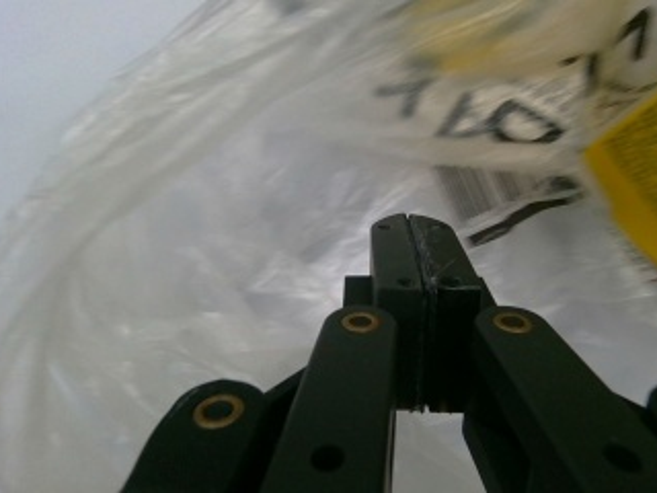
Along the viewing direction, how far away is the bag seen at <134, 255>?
5.1 in
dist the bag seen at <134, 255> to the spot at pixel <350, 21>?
3.9 in
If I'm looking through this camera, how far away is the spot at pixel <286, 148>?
5.5 in
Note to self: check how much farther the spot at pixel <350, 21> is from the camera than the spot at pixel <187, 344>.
1.1 in
